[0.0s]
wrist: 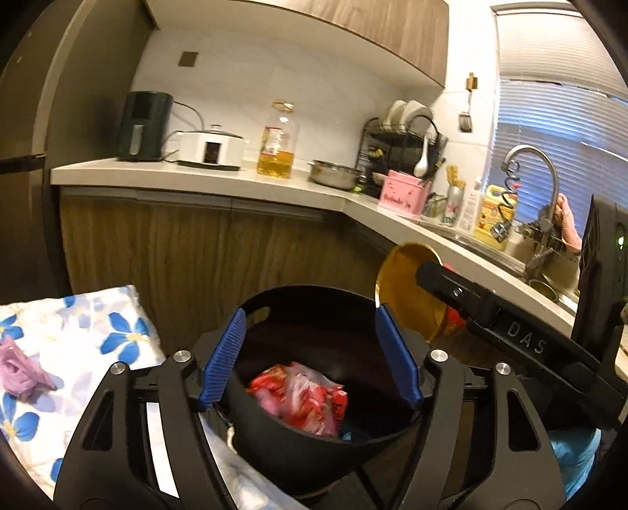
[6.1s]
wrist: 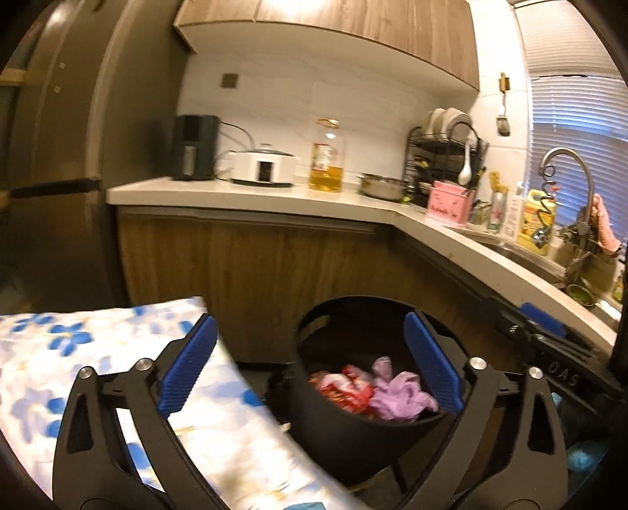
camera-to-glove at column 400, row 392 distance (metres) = 0.270
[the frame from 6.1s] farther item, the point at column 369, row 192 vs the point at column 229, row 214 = point at column 369, row 192
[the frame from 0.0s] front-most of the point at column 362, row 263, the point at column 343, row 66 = point at column 362, row 263
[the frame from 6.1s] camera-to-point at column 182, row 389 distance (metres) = 0.069
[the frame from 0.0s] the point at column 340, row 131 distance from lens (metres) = 1.214
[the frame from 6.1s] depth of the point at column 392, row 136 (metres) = 1.211
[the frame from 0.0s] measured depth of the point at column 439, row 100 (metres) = 0.979
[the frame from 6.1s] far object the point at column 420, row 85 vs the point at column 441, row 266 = point at column 420, row 85
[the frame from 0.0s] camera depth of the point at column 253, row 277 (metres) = 0.757
